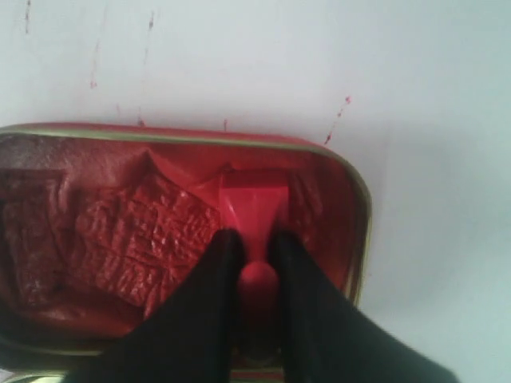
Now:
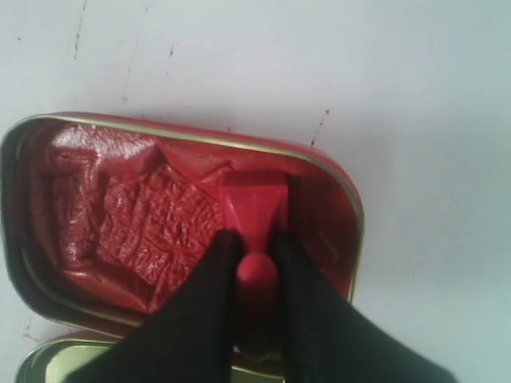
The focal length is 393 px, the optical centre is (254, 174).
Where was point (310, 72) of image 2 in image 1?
[334, 44]
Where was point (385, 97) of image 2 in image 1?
[428, 77]
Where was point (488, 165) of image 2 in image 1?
out of view
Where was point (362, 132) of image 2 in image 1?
[398, 122]
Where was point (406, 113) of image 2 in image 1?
[453, 98]
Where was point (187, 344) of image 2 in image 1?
on the gripper
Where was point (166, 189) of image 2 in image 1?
[153, 201]
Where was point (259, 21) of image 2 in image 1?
out of view
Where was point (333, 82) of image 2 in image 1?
[363, 58]
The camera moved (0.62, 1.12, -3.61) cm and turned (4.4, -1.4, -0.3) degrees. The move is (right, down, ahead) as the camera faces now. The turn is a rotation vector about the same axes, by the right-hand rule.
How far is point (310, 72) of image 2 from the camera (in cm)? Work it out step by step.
In image 1: (334, 44)
Lens distortion: small
With the camera's turn undone = (334, 44) rotated by (-4.4, 1.4, 0.3) degrees = (343, 77)
Disparity in x = 343 − 310 = 33 px
Pixels from centre = 343 − 254 = 89 px
Depth = (focal length × move right − pixels from centre × move ahead) ÷ disparity = (393 × 0.62 − 89 × (-3.61)) ÷ 33 = (243.66 − (-321.29)) ÷ 33 = 564.95 ÷ 33 = 17.1 cm
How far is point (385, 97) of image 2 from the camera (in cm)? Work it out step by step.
In image 1: (428, 77)
Lens distortion: small
With the camera's turn undone = (428, 77) rotated by (-4.4, 1.4, 0.3) degrees = (437, 109)
Disparity in x = 437 − 385 = 52 px
Pixels from centre = 437 − 254 = 183 px
Depth = (focal length × move right − pixels from centre × move ahead) ÷ disparity = (393 × 0.62 − 183 × (-3.61)) ÷ 52 = (243.66 − (-660.63)) ÷ 52 = 904.29 ÷ 52 = 17.4 cm
